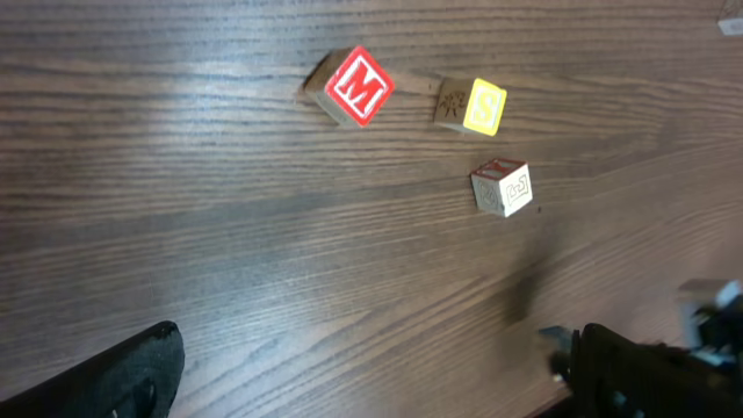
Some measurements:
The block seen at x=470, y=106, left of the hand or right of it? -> right
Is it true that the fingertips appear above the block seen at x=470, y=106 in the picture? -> no
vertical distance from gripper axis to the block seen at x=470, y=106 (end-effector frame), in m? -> up 0.028 metres
